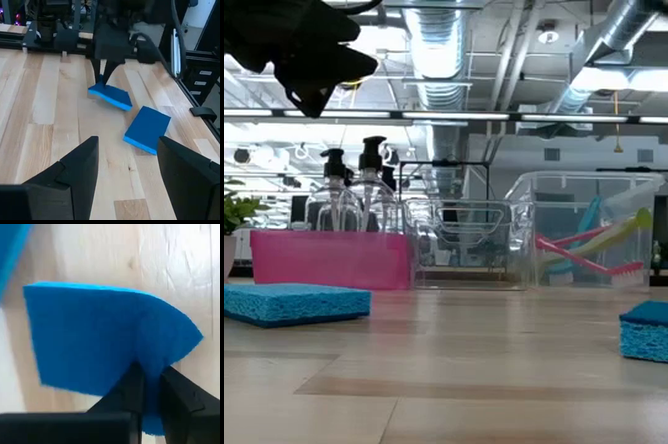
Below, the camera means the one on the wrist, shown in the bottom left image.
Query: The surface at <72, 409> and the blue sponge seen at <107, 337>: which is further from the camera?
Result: surface at <72, 409>
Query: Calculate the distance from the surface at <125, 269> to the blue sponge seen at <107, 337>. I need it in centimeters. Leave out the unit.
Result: 5.1
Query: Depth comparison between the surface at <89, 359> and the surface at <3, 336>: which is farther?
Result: surface at <3, 336>
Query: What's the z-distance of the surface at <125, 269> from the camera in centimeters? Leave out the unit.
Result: 13.2
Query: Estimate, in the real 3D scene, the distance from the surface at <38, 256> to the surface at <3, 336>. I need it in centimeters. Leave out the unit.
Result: 5.9
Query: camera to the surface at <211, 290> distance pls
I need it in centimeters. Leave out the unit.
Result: 12.8
